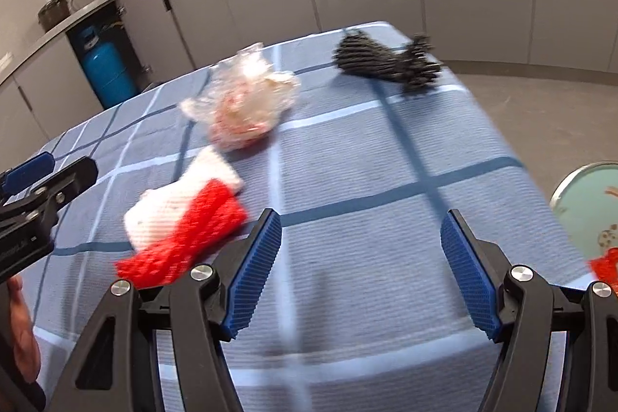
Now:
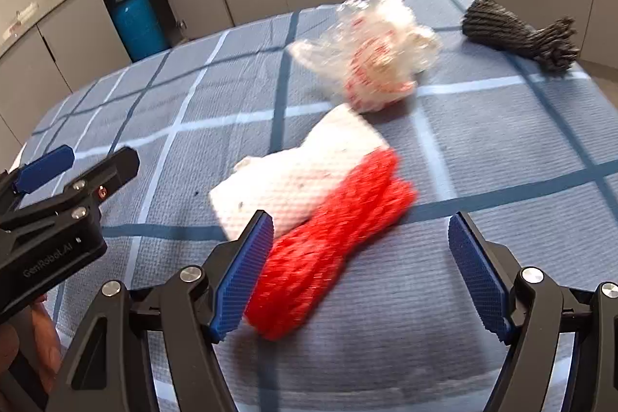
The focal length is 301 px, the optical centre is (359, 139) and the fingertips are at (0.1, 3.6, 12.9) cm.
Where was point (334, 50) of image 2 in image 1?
[209, 103]
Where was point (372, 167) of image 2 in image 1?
[204, 194]
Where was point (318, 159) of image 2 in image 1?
[185, 188]
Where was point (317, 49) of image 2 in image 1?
[198, 103]
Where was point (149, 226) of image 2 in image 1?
[94, 243]
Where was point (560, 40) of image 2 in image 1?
[410, 59]
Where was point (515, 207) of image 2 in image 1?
[331, 220]
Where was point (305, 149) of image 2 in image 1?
[180, 182]
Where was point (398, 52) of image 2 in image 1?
[247, 100]
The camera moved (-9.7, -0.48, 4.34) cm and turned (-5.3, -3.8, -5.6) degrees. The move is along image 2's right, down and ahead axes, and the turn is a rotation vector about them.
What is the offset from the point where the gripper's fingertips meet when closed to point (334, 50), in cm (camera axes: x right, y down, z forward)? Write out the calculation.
Match in image 1: (209, 103)
Lens distortion: too large to triangulate
Estimated depth ≈ 20.6 cm
Right of the camera ≈ -1.7 cm
Down from the camera ≈ -6.3 cm
From the fingertips = (right, down, depth) - fingertips = (-1.7, -6.3, 20.6) - (0.1, 3.6, 12.9) = (-1.8, -9.9, 7.7) cm
Between the fingers? no
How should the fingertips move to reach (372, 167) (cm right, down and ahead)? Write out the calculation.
Match in image 1: (204, 194)
Lens distortion: too large to triangulate
Estimated depth ≈ 14.3 cm
Right of the camera = (x - centre x) * depth / focal length = (372 - 359) * 14.3 / 301 = 0.6 cm
Down from the camera = (y - centre y) * depth / focal length = (167 - 139) * 14.3 / 301 = 1.3 cm
From the fingertips = (right, down, depth) - fingertips = (0.6, 1.3, 14.3) - (0.1, 3.6, 12.9) = (0.5, -2.3, 1.4) cm
Between the fingers? no
